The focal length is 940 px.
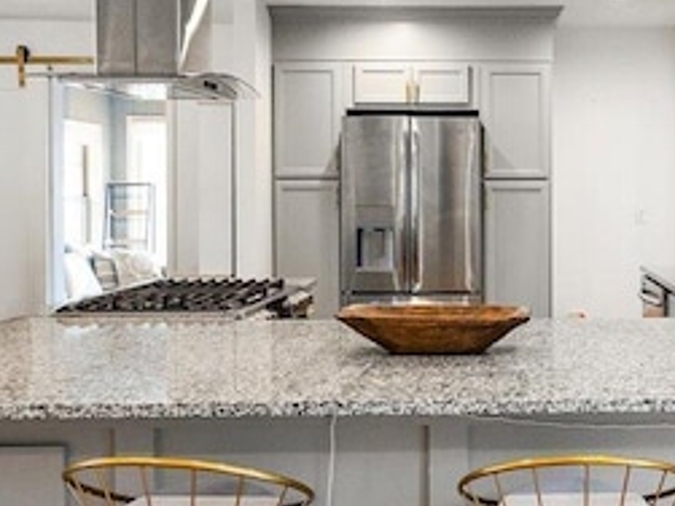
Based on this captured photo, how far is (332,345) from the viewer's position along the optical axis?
2654 mm

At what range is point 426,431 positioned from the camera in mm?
2236

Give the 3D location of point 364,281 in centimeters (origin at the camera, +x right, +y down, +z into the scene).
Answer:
(17, 15, 538)

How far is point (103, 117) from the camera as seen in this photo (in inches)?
171

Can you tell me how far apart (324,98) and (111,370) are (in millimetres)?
3374

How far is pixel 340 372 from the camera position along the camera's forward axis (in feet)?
7.42

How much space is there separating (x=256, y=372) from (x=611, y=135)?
14.0 feet

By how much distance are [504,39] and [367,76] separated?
840mm

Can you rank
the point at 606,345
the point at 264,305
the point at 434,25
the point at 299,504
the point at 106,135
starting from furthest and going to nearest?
the point at 434,25
the point at 106,135
the point at 264,305
the point at 606,345
the point at 299,504

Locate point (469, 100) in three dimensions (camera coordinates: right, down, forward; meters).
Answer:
(0.77, -0.90, 5.45)

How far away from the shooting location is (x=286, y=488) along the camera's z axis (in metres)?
2.06

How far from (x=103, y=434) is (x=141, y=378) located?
155 millimetres

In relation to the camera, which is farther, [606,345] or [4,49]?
[4,49]

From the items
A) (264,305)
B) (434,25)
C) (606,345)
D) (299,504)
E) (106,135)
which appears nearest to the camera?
(299,504)

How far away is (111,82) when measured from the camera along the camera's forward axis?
11.7 feet

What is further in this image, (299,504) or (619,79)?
(619,79)

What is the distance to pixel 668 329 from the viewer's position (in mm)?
2658

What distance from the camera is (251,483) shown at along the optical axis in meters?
2.30

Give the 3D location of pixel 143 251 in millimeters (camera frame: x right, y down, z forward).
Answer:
(-957, -20, 5144)

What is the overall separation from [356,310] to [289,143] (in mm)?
3185

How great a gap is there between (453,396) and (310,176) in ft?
12.4

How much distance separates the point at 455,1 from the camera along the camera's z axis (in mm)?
5247
